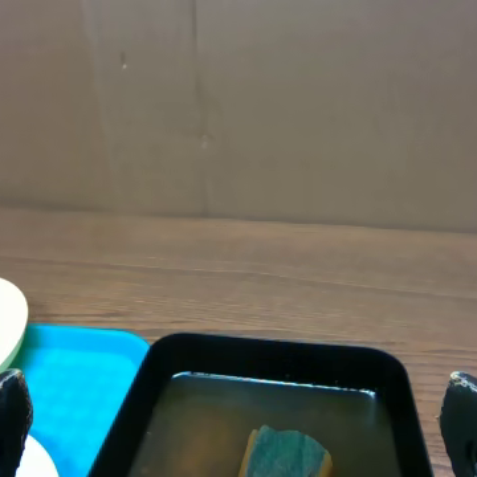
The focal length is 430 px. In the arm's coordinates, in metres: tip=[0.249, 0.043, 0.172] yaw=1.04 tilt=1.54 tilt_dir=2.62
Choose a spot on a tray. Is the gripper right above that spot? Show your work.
Tray: pixel (76, 362)
Going straight down, the gripper lands: below the picture
Gap right in the picture ≈ -0.141 m
Gap up in the picture ≈ 0.211 m
Picture right, in the arm's axes = (cos(yaw), sin(yaw)) = (cos(1.04), sin(1.04)) = (0.506, 0.862)
Picture up, in the arm's axes = (-sin(yaw), cos(yaw)) = (-0.862, 0.506)
Move = gap right × picture right + gap up × picture up = -0.141 × (0.506, 0.862) + 0.211 × (-0.862, 0.506) = (-0.253, -0.015) m
Target = tip + move = (0.249, 0.043) + (-0.253, -0.015) = (-0.004, 0.028) m
Distance to move = √((-0.253)² + (-0.015)²) = 0.253 m
Lined up (within 0.02 m)? 0.253 ≥ 0.02, so no
